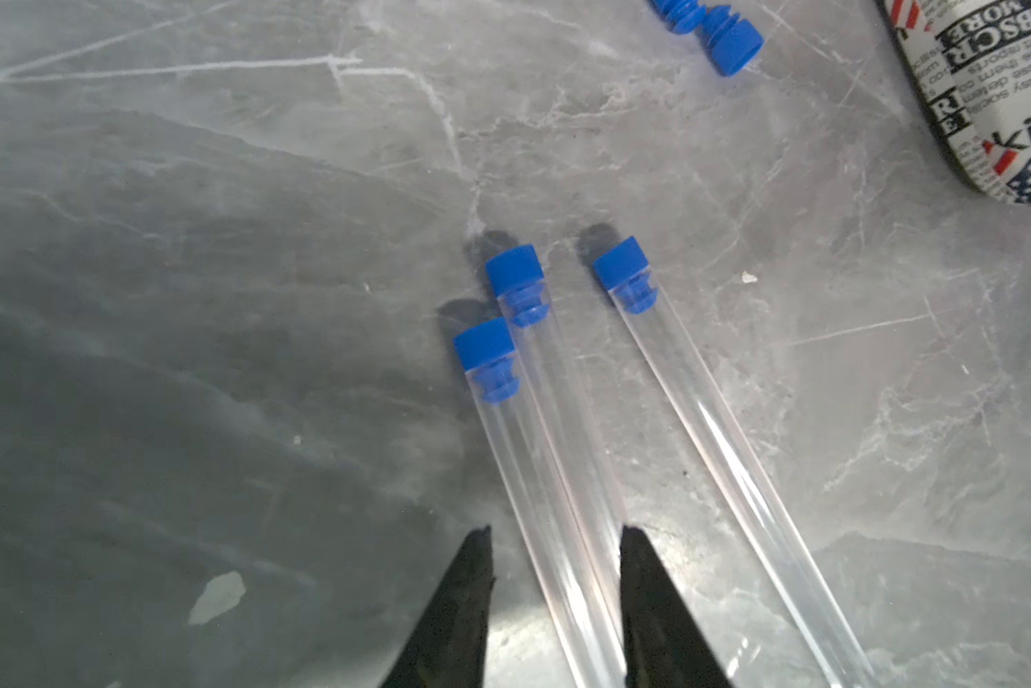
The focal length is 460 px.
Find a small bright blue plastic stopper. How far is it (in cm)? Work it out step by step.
Location: (485, 349)
Edges: (477, 325), (505, 400)
Size in pixels = √((505 - 477)² + (400 - 325)²) = 80 px
Actual size ≈ 2.1 cm
Distance from the camera = focal length × actual size / size in pixels = 460 × 2.1 / 80 = 12.1 cm
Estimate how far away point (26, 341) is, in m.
0.113
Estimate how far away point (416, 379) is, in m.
0.133
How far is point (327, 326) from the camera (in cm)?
13.0
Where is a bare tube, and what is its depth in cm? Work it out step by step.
Location: (578, 596)
Edges: (519, 524), (571, 505)
Size in pixels = √((571 - 519)² + (524 - 505)²) = 55 px
Actual size ≈ 1.6 cm
Distance from the camera = focal length × actual size / size in pixels = 460 × 1.6 / 55 = 13.4 cm
